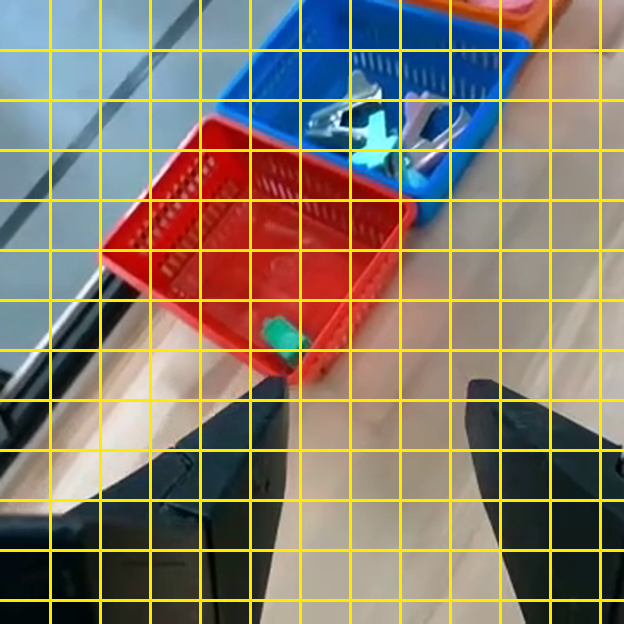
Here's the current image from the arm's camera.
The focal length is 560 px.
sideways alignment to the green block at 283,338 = 36mm to the left
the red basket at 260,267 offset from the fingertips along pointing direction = 246mm
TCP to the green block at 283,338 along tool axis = 188mm
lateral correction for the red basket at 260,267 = left
